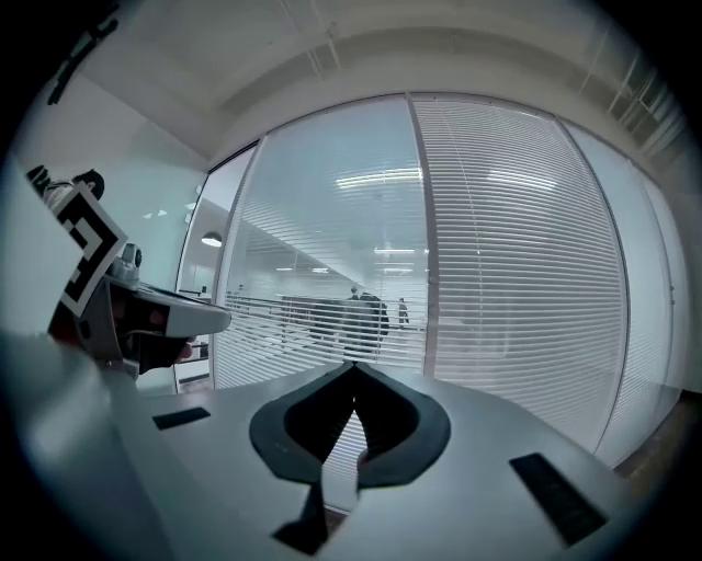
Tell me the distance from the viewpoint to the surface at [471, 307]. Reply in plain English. Roughly 417 mm from the viewpoint.
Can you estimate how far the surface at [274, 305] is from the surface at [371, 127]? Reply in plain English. 935 mm or so.
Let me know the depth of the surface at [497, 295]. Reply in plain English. Roughly 395 mm.
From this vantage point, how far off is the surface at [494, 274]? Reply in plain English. The depth is 407 mm.
